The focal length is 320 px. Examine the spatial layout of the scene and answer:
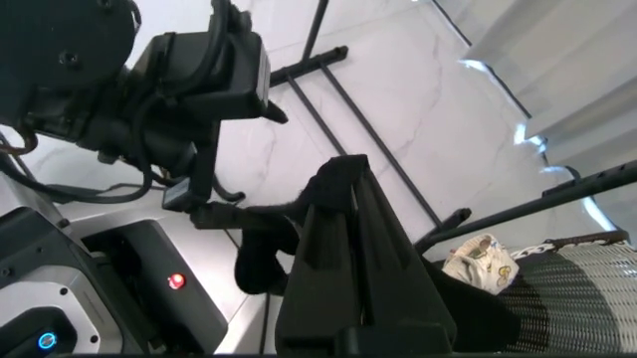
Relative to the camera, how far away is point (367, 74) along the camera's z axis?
1211 millimetres

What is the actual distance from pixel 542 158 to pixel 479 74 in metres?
0.44

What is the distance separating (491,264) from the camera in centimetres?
48.8

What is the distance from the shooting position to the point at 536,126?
1.27 m

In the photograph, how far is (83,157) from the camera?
844mm

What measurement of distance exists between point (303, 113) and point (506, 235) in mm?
823

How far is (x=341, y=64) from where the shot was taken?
119.6cm

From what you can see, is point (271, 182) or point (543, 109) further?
point (543, 109)

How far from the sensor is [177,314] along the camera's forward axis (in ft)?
1.87

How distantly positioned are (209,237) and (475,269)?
47.0 cm

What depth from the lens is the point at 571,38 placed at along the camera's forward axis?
3.651ft

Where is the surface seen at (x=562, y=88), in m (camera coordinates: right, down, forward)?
(0.933, -0.346, 1.206)

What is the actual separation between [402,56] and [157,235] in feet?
3.67

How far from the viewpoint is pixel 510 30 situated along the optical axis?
1235mm

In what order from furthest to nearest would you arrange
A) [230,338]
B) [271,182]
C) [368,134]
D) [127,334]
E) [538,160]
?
1. [538,160]
2. [368,134]
3. [271,182]
4. [230,338]
5. [127,334]

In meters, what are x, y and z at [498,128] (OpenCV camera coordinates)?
(0.731, -0.204, 1.292)

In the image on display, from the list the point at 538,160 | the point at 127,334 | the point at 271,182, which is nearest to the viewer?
the point at 127,334

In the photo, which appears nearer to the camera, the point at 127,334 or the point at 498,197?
the point at 127,334

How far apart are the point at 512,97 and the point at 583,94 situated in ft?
0.92

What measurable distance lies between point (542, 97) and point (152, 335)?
151.0 centimetres

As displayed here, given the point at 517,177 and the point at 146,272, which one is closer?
the point at 146,272

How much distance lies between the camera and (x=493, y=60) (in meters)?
1.36

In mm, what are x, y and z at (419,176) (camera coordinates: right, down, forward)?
(354, -10, 1113)
